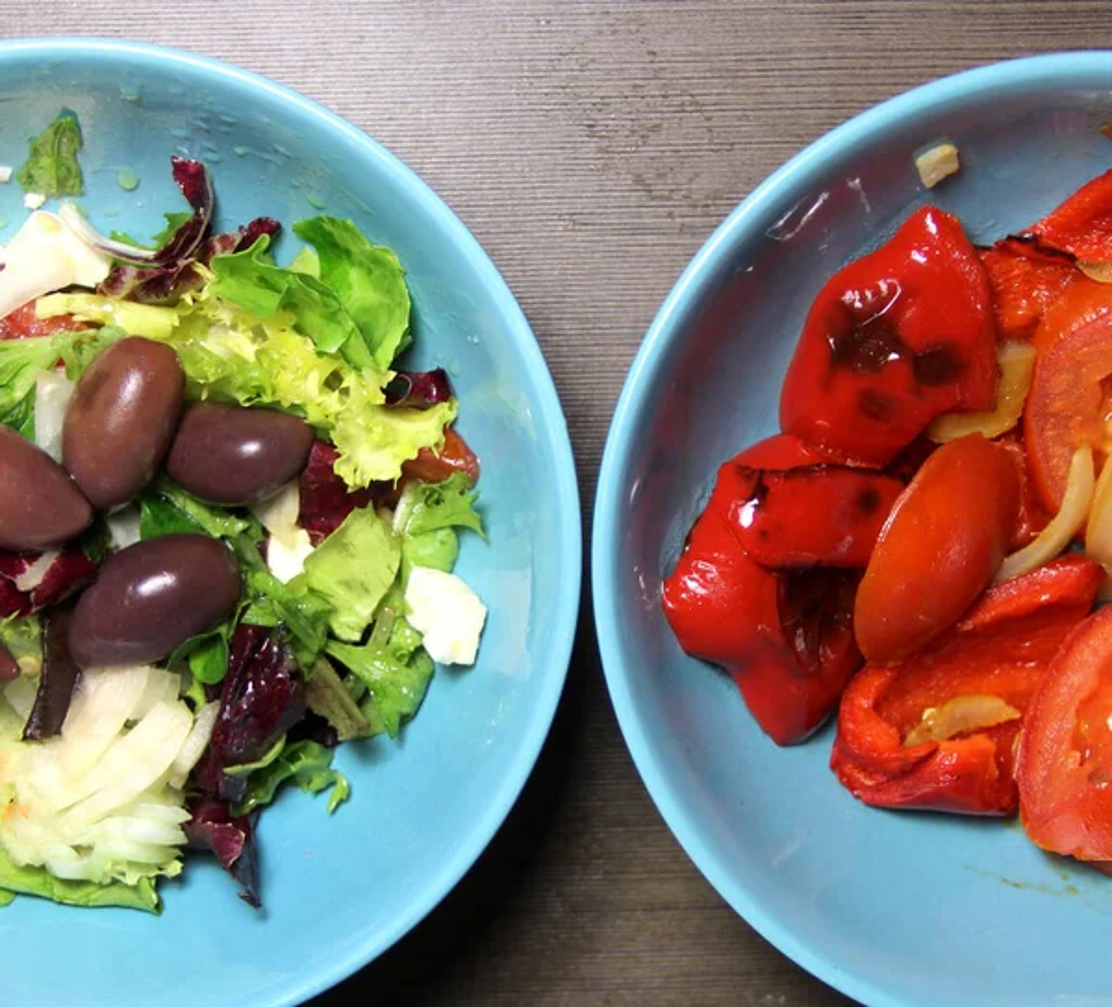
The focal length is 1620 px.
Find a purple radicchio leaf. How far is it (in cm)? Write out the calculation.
Pixel: (251, 709)
Endpoints: (221, 796), (277, 631)
Apparent span = √((277 - 221)² + (796 - 631)²) = 174 px
Real span ≈ 3.0 cm
Distance = focal length × real span / apparent span = 1620 × 3.0 / 174 = 27.9 cm
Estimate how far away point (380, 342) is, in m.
0.290
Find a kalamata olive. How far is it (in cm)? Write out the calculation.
Pixel: (123, 420)
Endpoints: (93, 505), (151, 340)
Apparent span = √((151 - 93)² + (505 - 340)²) = 175 px
Real span ≈ 2.9 cm
Distance = focal length × real span / apparent span = 1620 × 2.9 / 175 = 26.8 cm
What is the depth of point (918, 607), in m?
0.272
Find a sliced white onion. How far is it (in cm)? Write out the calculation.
Pixel: (1061, 520)
Endpoints: (999, 583), (1092, 449)
Apparent span = √((1092 - 999)² + (583 - 449)²) = 163 px
Real span ≈ 2.8 cm
Distance = focal length × real span / apparent span = 1620 × 2.8 / 163 = 27.8 cm
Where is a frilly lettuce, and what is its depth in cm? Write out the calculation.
Pixel: (278, 377)
Endpoints: (41, 299), (438, 447)
Apparent span = √((438 - 41)² + (447 - 299)²) = 424 px
Real span ≈ 7.5 cm
Distance = focal length × real span / apparent span = 1620 × 7.5 / 424 = 28.7 cm
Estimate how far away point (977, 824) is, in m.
0.295
